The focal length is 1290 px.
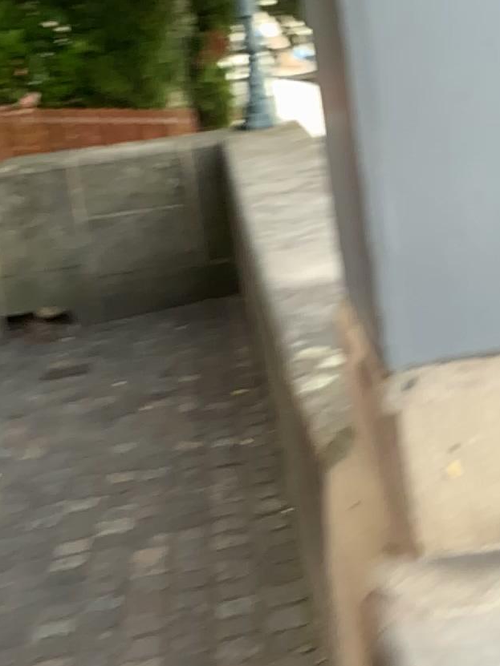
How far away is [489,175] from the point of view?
1448 mm

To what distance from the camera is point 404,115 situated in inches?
56.0

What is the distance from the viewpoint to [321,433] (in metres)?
2.08

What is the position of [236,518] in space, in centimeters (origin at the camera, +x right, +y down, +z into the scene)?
(-4, 49, 350)

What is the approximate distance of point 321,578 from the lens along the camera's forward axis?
86.1 inches

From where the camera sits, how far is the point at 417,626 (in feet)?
4.56

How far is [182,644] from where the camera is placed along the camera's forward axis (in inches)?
113

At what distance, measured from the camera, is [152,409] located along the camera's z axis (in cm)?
458

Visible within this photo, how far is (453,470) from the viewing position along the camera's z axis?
4.96 feet

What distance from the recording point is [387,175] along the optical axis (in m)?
1.43
